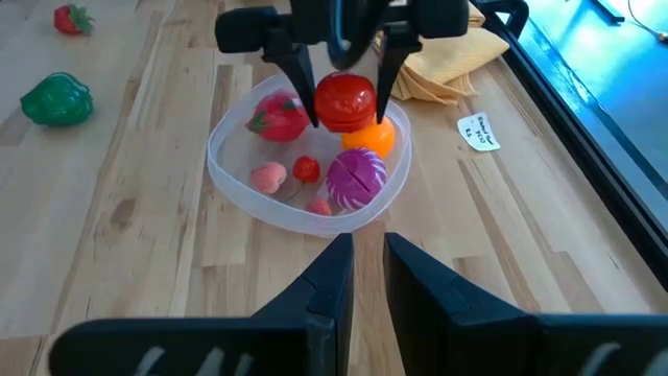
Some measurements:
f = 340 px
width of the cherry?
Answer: Approximately 2.6 cm.
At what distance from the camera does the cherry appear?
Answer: Around 32.0 cm.
